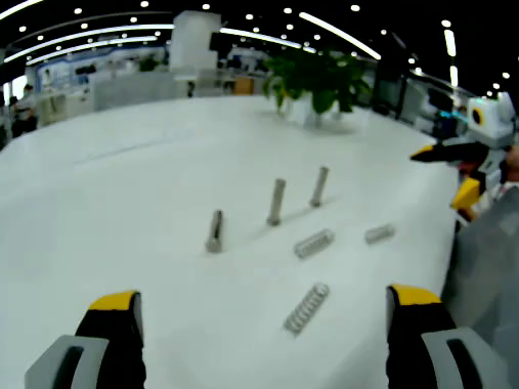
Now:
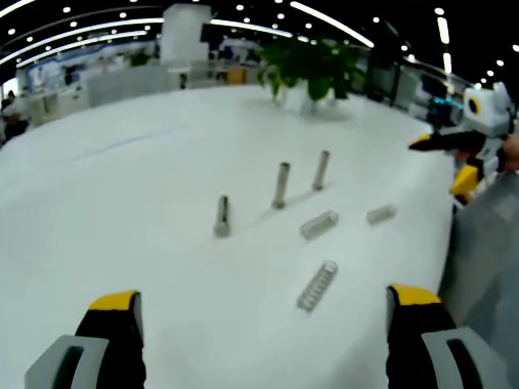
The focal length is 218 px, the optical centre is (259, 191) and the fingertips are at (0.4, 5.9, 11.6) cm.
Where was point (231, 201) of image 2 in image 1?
[226, 217]
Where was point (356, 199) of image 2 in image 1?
[355, 216]
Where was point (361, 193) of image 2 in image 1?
[361, 211]
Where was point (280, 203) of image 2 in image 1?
[276, 220]
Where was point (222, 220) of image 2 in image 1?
[214, 236]
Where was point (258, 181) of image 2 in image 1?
[255, 195]
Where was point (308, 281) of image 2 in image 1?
[298, 302]
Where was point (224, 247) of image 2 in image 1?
[216, 263]
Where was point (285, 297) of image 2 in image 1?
[273, 317]
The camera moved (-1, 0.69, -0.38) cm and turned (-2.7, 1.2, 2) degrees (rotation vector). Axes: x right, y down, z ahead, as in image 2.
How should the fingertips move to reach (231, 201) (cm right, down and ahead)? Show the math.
Same point in image 1: (226, 217)
Lens distortion: small
Without the rotation = (226, 217) rotated by (2.7, -1.2, -2) degrees = (222, 208)
Shift in x = 222 - 231 = -9 px, too small to triangulate
Depth by eye ≈ 26.9 cm
Right of the camera = (x - centre x) · depth / focal length = (231 - 259) · 26.9 / 218 = -3.5 cm
Down from the camera = (y - centre y) · depth / focal length = (201 - 191) · 26.9 / 218 = 1.2 cm
Offset = (right, down, depth) - fingertips = (-3.5, 1.2, 26.9) - (0.4, 5.9, 11.6) = (-3.9, -4.7, 15.3) cm
Between the fingers? no
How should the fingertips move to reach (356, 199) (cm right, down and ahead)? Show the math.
Same point in image 1: (355, 216)
Lens distortion: small
Without the rotation = (355, 216) rotated by (2.7, -1.2, -2) degrees = (350, 202)
Shift in x = 350 - 356 = -6 px, too small to triangulate
Depth by eye ≈ 30.1 cm
Right of the camera ≈ 14.4 cm
Down from the camera ≈ 1.1 cm
Offset = (right, down, depth) - fingertips = (14.4, 1.1, 30.1) - (0.4, 5.9, 11.6) = (14.0, -4.8, 18.5) cm
Between the fingers? no
